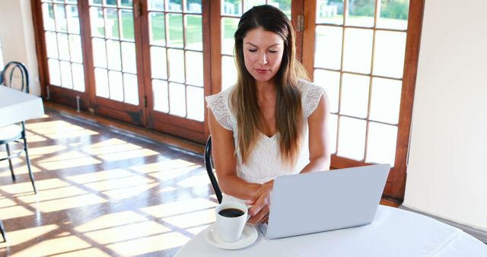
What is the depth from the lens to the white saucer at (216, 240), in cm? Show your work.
Edges: (204, 237), (258, 237)
Physical span across the view ≈ 13.6 cm
Span in pixels = 258 - 204 = 54 px
Focal length ≈ 480 px
Depth = focal length * physical span / span in pixels = 480 * 13.6 / 54 = 120.9 cm
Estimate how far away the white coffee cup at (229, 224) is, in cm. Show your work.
Edges: (231, 202), (231, 242)
Physical span across the view ≈ 9.9 cm
Span in pixels = 242 - 202 = 40 px
Depth = focal length * physical span / span in pixels = 480 * 9.9 / 40 = 118.8 cm
